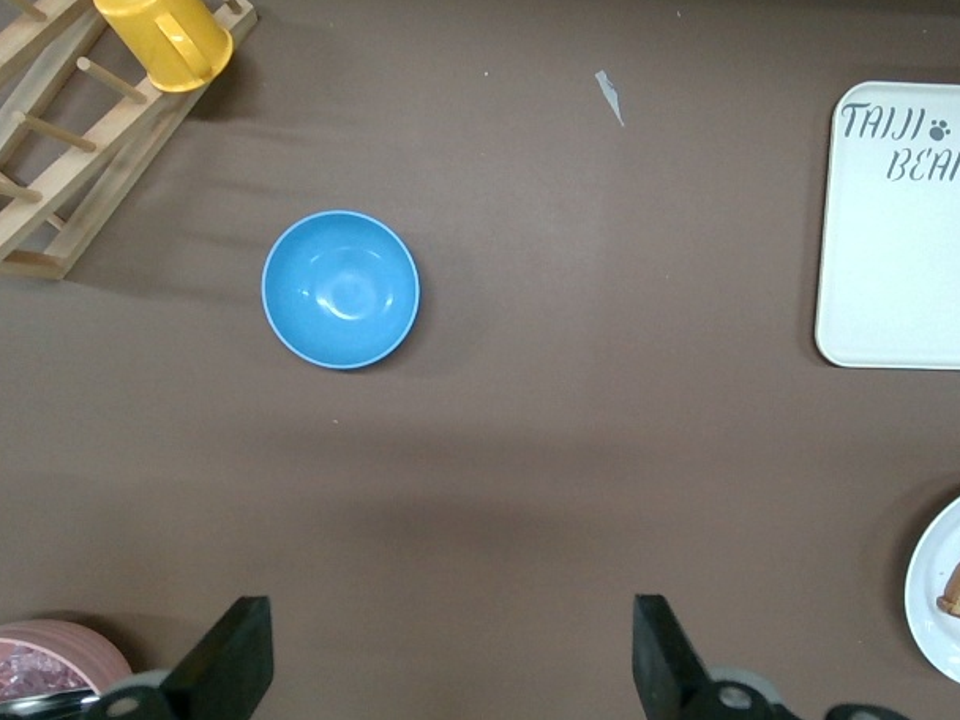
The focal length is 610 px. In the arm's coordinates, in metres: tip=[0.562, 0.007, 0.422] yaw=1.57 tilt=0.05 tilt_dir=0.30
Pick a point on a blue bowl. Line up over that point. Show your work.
Blue bowl: at (341, 289)
Spot straight below the gripper: (475, 380)
Gap right in the picture ≈ -0.120 m
Gap up in the picture ≈ 0.088 m
Picture right, in the arm's axes = (cos(yaw), sin(yaw)) = (cos(1.57), sin(1.57)) = (0.001, 1.000)
Picture up, in the arm's axes = (-sin(yaw), cos(yaw)) = (-1.000, 0.001)
Move = gap right × picture right + gap up × picture up = -0.120 × (0.001, 1.000) + 0.088 × (-1.000, 0.001) = (-0.088, -0.120) m
Goal = tip + move = (0.562, 0.007) + (-0.088, -0.120) = (0.474, -0.113) m
Length of the move = √((-0.088)² + (-0.120)²) = 0.149 m
Lined up before moving (within 0.02 m)? 0.149 ≥ 0.02, so no
